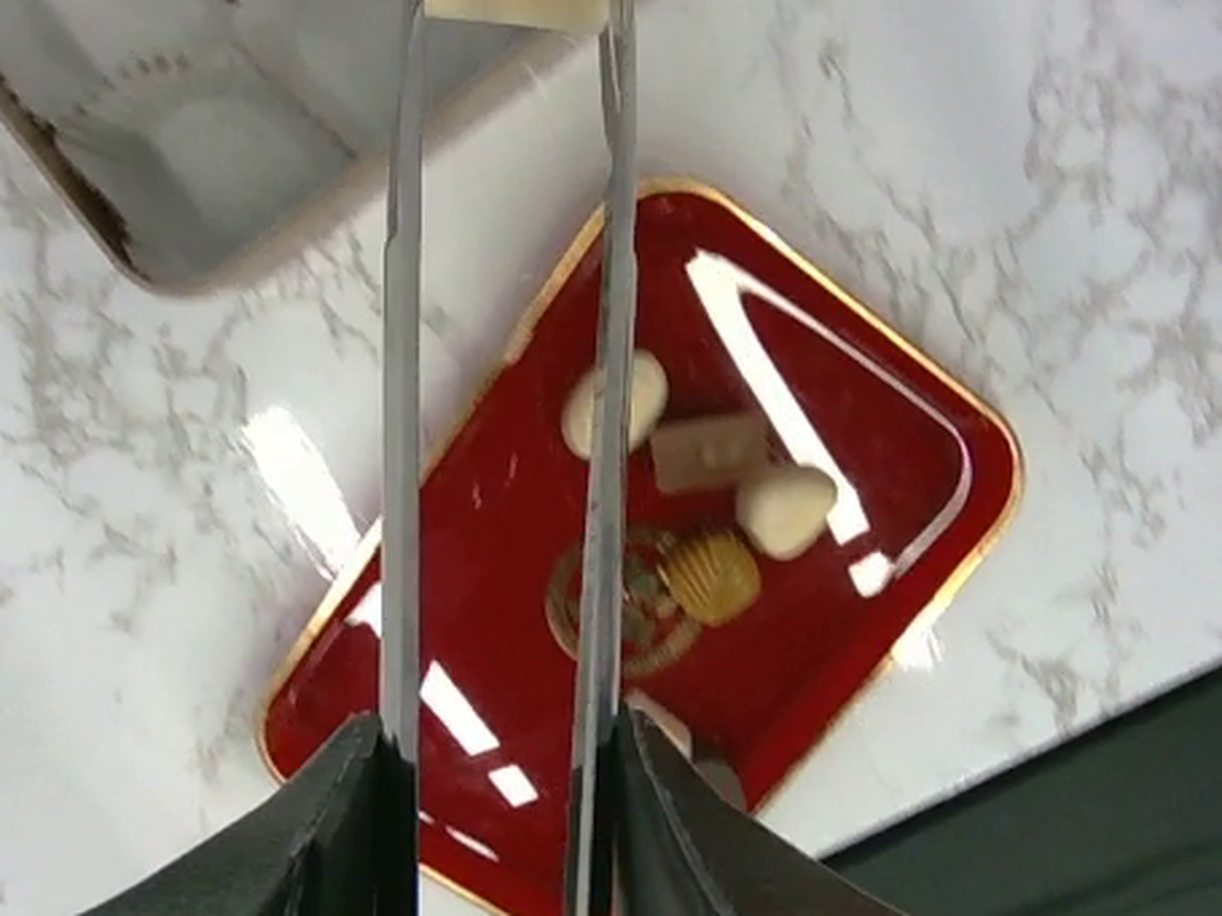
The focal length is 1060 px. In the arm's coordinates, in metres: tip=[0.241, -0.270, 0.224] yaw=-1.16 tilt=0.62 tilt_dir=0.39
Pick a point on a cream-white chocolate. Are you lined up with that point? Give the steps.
Cream-white chocolate: pixel (782, 503)
Spot straight below the gripper: (493, 494)
Error right in the image ≈ 0.093 m
Error up in the image ≈ -0.001 m
Image right, in the arm's axes = (cos(yaw), sin(yaw)) = (cos(-1.16), sin(-1.16)) = (0.399, -0.917)
Image up, in the arm's axes = (-sin(yaw), cos(yaw)) = (0.917, 0.399)
Move = error right * image right + error up * image up = 0.093 * (0.399, -0.917) + (-0.001) * (0.917, 0.399) = (0.036, -0.086) m
New position = tip + move = (0.241, -0.270) + (0.036, -0.086) = (0.277, -0.356) m
Distance to move = sqrt(0.036^2 + (-0.086)^2) = 0.093 m
Lined up (within 0.02 m)? 0.093 >= 0.02, so no
